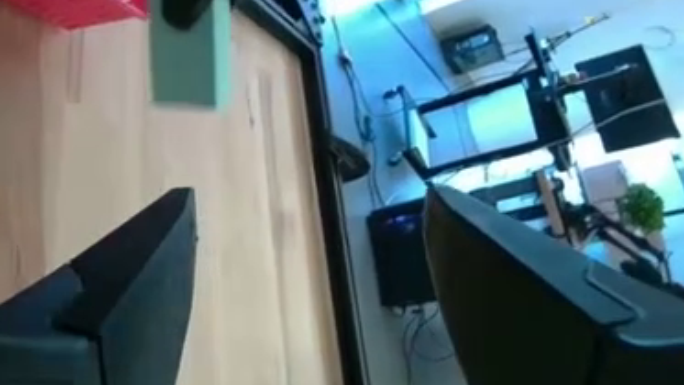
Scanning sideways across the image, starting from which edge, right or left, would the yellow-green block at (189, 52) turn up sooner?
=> Left
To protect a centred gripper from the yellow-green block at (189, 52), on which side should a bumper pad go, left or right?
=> Left
